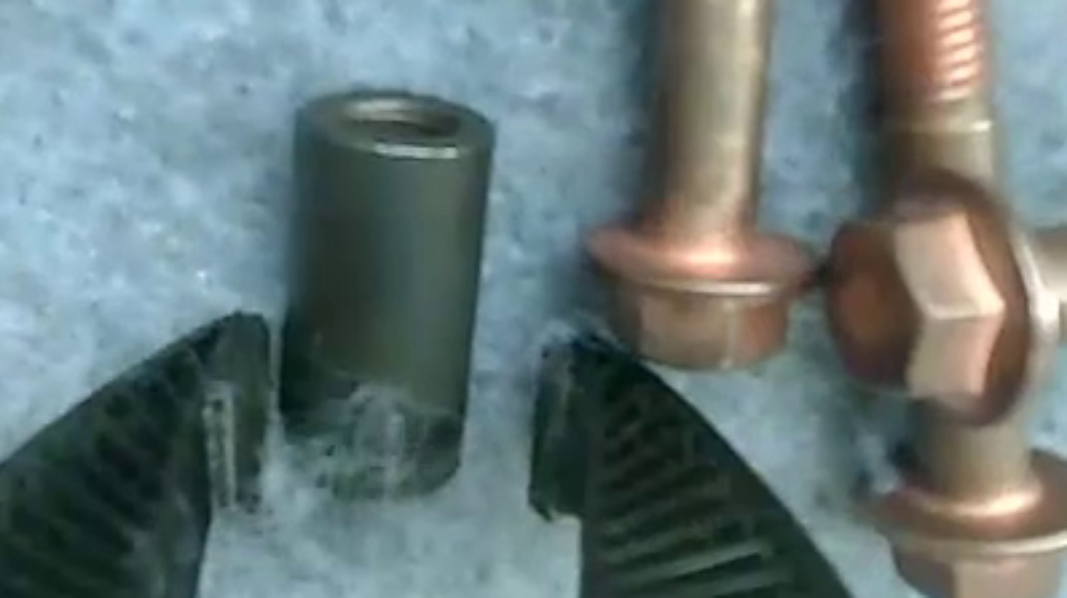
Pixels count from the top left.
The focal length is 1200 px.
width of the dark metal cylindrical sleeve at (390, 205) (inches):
0.7
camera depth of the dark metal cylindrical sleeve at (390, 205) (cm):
10.9
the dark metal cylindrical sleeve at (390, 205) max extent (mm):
39
